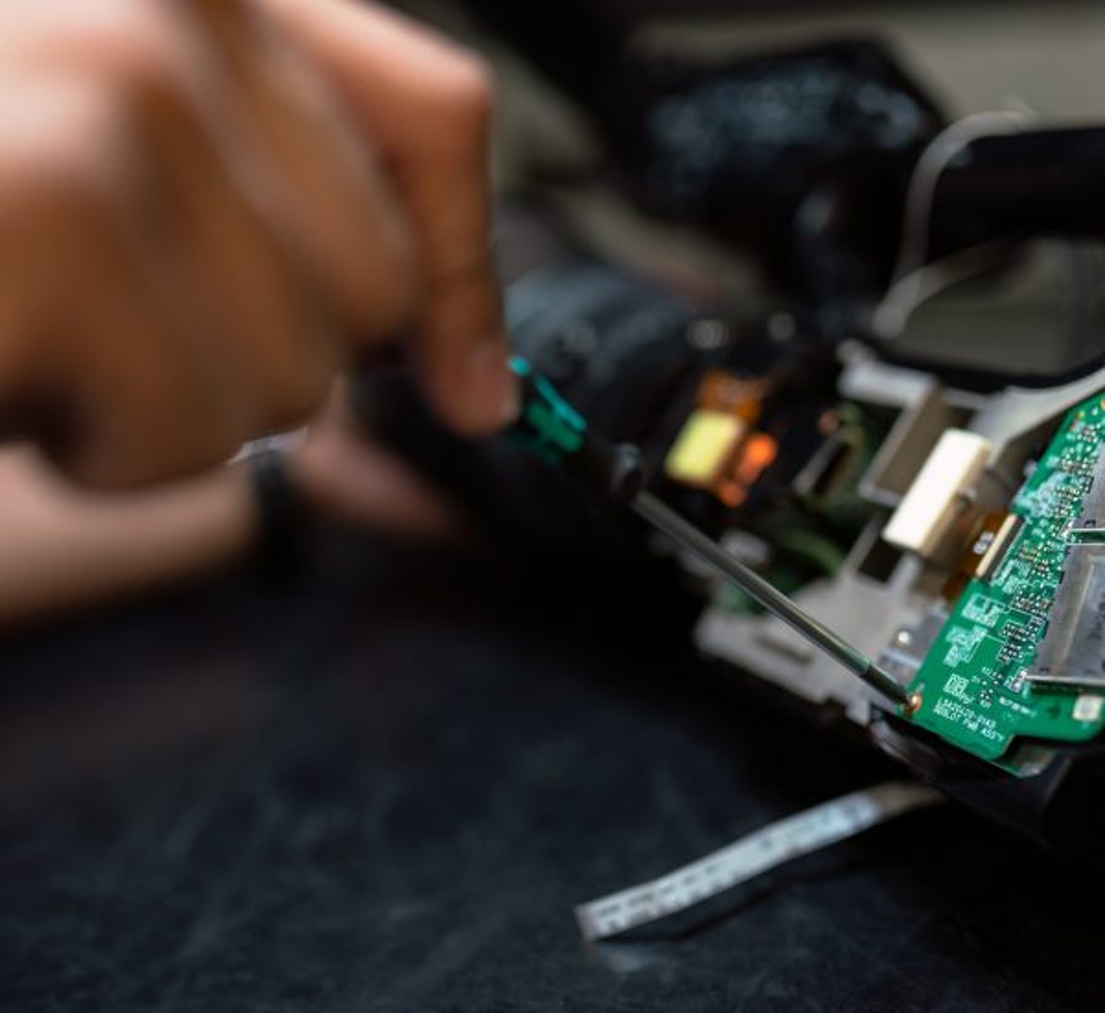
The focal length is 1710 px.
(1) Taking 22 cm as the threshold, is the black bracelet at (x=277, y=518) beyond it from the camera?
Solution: Yes
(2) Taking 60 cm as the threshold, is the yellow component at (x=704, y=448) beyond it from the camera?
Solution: No
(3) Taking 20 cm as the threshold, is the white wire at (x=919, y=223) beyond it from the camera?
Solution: Yes
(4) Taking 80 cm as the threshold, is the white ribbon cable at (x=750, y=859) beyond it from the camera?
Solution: No
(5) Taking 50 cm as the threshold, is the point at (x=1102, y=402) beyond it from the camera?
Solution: No
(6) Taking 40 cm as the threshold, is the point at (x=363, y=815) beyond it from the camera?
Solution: No
